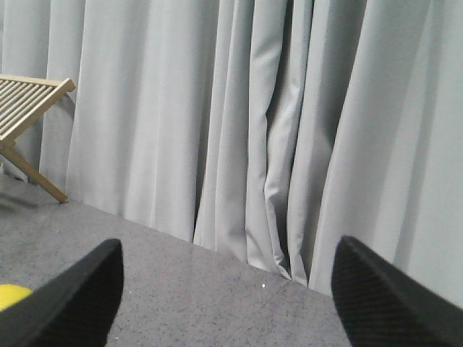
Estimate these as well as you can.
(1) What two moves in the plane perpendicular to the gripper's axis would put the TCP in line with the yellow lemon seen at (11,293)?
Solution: Move the gripper 18.5 centimeters to the left and 13.5 centimeters down.
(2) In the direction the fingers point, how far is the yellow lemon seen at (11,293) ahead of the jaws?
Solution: I'd say 14.8 centimeters.
